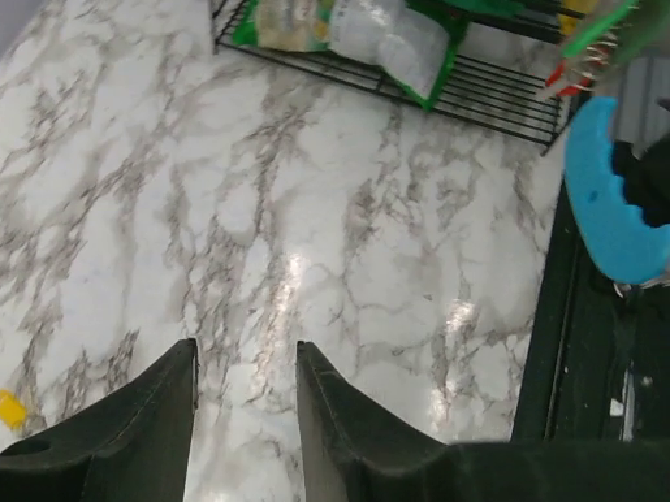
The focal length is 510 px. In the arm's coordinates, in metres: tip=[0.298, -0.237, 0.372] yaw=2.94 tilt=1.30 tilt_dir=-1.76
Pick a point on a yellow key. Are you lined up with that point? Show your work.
Yellow key: pixel (8, 407)
Where the gripper would land if lowered vertically: (272, 468)
Error right in the image ≈ -0.255 m
Error up in the image ≈ 0.054 m
Image right, in the arm's axes = (cos(yaw), sin(yaw)) = (cos(2.94), sin(2.94)) = (-0.980, 0.200)
Image up, in the arm's axes = (-sin(yaw), cos(yaw)) = (-0.200, -0.980)
Move = error right × image right + error up × image up = -0.255 × (-0.980, 0.200) + 0.054 × (-0.200, -0.980) = (0.239, -0.104) m
Target = tip + move = (0.298, -0.237) + (0.239, -0.104) = (0.537, -0.341) m
Length of the move = √(0.239² + (-0.104)²) = 0.261 m
Lined up (within 0.02 m)? 0.261 ≥ 0.02, so no
